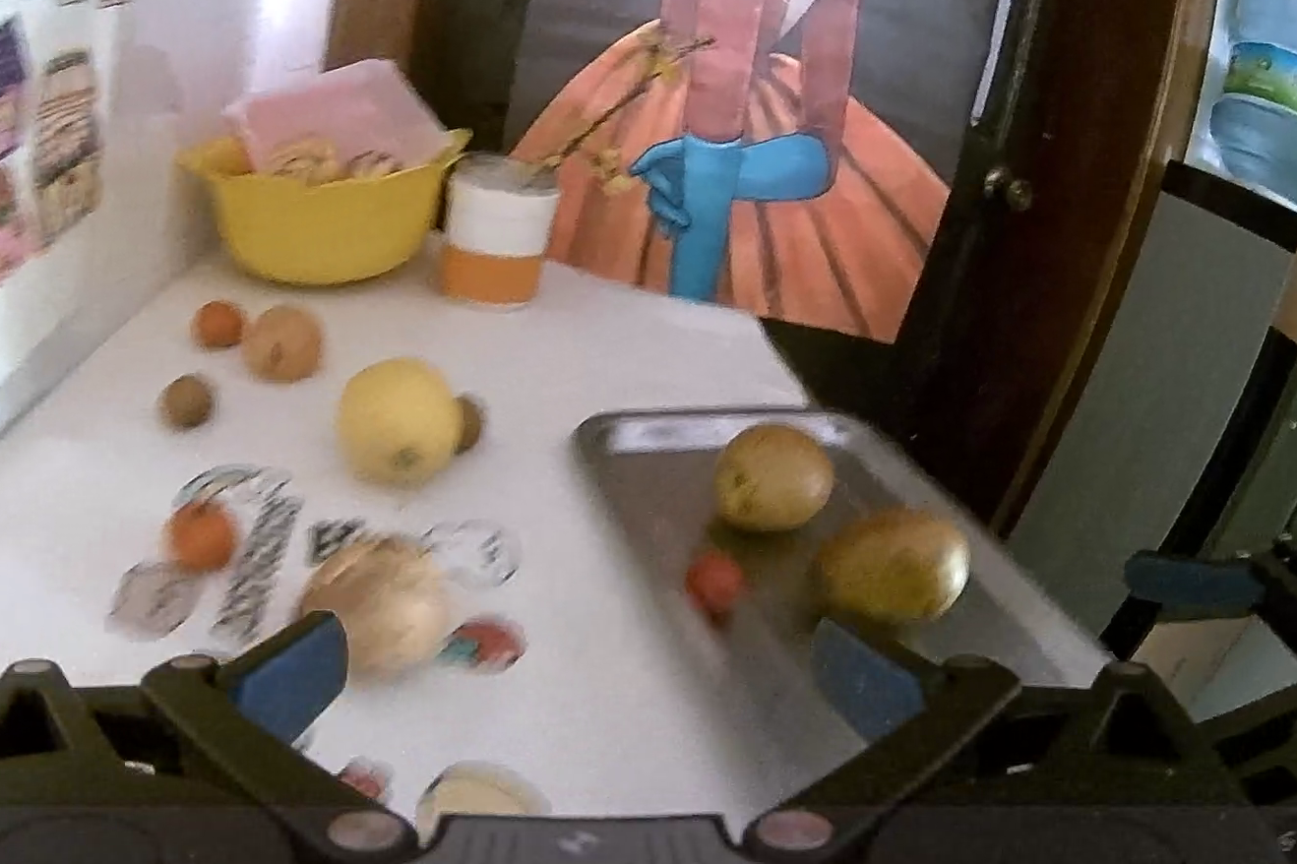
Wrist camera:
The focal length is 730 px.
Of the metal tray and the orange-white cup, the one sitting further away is the orange-white cup.
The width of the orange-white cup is 0.077 meters.
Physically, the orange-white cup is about 0.110 meters in length.
